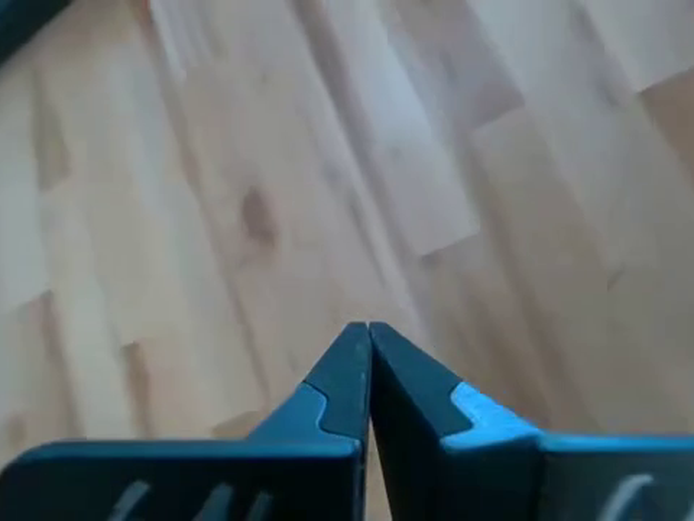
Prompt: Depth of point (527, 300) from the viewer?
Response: about 22.7 cm

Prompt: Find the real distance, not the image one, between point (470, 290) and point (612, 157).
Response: about 9.1 cm

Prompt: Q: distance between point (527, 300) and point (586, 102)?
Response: about 10.1 cm

